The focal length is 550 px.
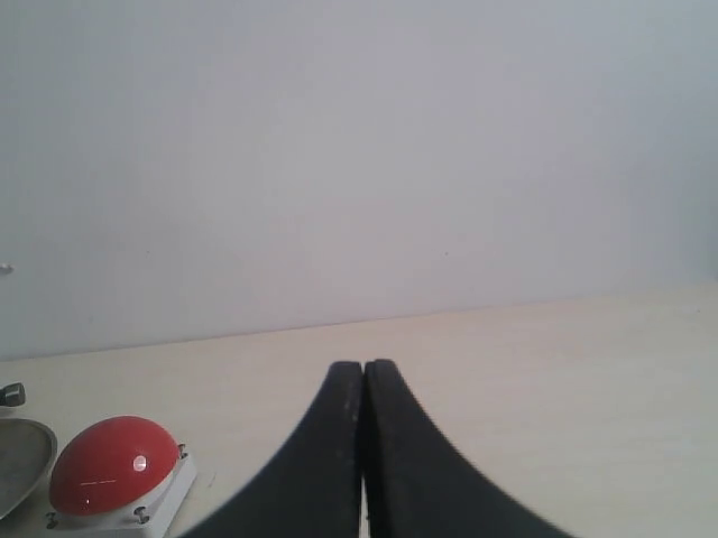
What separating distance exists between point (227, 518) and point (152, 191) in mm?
671

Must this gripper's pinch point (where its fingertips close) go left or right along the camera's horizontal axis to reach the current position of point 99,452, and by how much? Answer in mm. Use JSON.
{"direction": "left", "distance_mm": 190}

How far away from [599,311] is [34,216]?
70.2 centimetres

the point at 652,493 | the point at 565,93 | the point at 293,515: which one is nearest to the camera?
the point at 293,515

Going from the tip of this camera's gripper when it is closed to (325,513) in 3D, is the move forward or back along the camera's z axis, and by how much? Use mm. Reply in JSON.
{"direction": "back", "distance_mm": 55}

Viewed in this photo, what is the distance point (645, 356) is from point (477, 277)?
0.711ft

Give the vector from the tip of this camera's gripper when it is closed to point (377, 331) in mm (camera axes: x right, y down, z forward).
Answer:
(24, 72, 571)

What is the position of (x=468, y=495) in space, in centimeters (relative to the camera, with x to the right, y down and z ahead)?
(1.4, 3.1, 6.9)

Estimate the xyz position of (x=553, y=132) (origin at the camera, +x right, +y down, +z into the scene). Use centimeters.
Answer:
(23.1, -13.5, 65.5)

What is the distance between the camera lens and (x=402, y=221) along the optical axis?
69.6cm

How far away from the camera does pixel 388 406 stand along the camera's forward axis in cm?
9.4

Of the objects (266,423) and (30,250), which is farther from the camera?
(30,250)

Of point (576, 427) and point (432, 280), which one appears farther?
point (432, 280)

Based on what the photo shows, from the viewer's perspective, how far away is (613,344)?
591 mm

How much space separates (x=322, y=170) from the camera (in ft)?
2.222

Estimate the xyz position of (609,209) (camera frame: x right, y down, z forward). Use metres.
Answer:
(0.311, -0.047, 0.686)

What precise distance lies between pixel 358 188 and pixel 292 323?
0.672ft

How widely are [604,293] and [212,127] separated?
534 mm

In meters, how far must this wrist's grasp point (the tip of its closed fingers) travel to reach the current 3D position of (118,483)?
0.348

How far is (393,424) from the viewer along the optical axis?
3.49 inches

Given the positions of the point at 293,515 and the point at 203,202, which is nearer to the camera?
the point at 293,515

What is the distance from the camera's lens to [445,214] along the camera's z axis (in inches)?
27.19

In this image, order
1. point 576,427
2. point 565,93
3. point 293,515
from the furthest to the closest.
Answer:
1. point 565,93
2. point 576,427
3. point 293,515

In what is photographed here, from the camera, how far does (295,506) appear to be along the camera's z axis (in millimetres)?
67

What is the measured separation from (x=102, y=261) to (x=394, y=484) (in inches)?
28.45

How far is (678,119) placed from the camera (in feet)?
2.127

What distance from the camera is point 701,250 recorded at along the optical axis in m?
0.699
